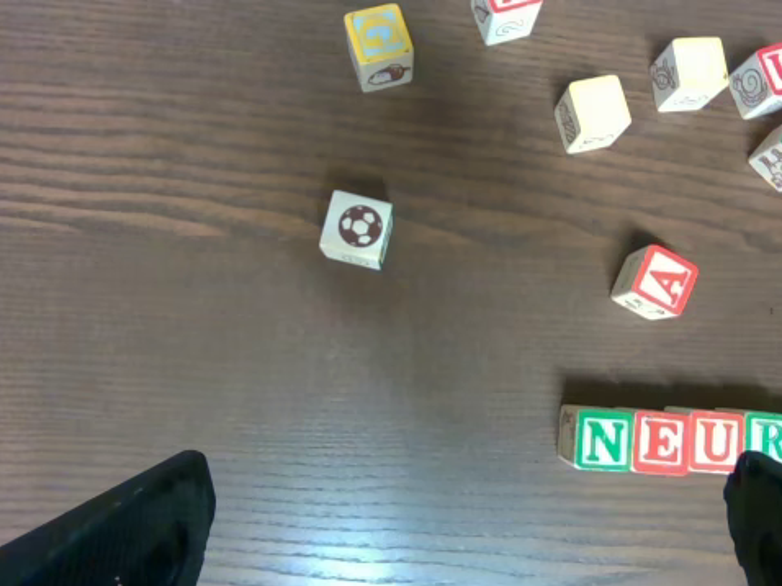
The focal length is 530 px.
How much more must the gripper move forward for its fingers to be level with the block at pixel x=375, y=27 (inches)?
Approximately 9.5 in.

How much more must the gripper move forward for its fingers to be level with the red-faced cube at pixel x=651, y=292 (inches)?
Approximately 7.0 in.

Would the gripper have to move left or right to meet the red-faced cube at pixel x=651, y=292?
Right.

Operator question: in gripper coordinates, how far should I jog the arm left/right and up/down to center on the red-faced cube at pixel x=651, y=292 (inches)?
Right 3.8 in / down 1.9 in.

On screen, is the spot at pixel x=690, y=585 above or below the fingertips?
Below.

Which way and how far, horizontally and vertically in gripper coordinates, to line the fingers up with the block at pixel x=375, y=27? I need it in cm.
Left 4.7 cm / up 7.7 cm.

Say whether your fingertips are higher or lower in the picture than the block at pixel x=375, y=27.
Lower.

